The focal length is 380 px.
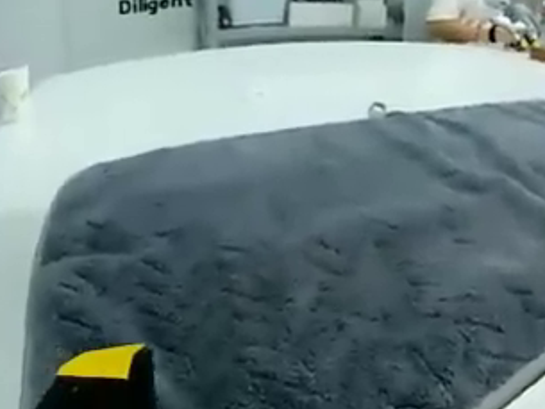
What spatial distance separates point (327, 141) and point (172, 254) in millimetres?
203

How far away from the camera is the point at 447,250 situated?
0.209 meters

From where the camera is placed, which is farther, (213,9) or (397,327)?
(213,9)

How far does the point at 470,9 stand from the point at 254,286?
5.428 ft

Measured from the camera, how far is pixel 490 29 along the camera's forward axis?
1.283m

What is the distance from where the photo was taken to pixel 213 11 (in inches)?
77.72

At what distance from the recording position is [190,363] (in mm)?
154

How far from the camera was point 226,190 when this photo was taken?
11.30 inches

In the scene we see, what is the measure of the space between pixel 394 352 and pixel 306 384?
42mm

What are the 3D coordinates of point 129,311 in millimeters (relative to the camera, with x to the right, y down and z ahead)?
(-76, 54, 181)

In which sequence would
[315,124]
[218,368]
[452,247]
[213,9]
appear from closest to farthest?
[218,368] → [452,247] → [315,124] → [213,9]

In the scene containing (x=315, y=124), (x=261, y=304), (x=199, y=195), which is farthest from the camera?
(x=315, y=124)

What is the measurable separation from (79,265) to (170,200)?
0.087m

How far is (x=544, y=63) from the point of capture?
1067mm

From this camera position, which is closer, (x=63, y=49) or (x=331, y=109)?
(x=331, y=109)

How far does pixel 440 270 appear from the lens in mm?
195

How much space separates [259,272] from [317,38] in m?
2.575

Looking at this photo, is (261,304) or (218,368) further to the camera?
(261,304)

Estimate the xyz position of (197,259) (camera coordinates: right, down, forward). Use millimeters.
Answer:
(-44, 32, 217)

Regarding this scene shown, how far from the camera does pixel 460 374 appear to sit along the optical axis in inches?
5.37

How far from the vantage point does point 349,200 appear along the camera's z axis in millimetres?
265

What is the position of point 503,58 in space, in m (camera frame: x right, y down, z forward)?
(0.740, -0.489, 1.012)

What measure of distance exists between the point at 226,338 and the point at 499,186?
0.243 meters
